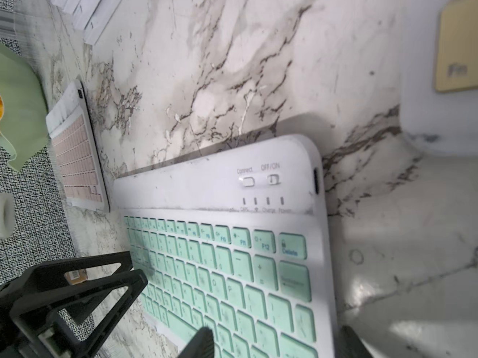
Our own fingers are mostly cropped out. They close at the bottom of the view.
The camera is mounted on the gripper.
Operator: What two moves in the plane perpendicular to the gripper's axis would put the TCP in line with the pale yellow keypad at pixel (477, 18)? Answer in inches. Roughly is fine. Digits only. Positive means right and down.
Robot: [2, -4]
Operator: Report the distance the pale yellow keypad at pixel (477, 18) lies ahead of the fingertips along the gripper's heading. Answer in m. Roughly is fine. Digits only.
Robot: 0.01
